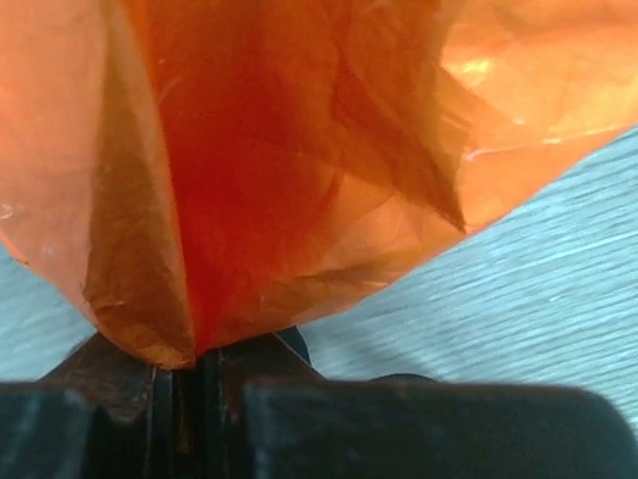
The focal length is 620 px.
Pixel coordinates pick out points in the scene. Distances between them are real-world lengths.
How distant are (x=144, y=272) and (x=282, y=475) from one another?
0.053 metres

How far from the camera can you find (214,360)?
0.088 meters

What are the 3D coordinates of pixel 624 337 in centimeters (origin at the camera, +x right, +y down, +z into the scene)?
(7.9, 2.6, 18.2)

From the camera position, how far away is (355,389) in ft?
0.117

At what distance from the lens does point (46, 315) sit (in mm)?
165

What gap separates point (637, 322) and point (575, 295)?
18 mm

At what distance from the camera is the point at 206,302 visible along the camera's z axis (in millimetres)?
89

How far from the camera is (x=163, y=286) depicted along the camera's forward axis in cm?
8.3

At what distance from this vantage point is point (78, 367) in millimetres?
81

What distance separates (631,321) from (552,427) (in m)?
0.160

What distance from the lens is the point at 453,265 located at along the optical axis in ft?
0.561

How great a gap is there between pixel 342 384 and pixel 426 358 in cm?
14.7

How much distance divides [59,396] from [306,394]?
1.4cm

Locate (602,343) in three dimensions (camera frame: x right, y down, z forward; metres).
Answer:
(0.074, 0.027, 0.182)

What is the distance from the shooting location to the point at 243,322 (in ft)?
0.295

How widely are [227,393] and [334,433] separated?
0.040 m

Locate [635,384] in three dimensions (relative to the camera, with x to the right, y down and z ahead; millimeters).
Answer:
(84, 39, 186)

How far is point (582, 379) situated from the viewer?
0.184 meters
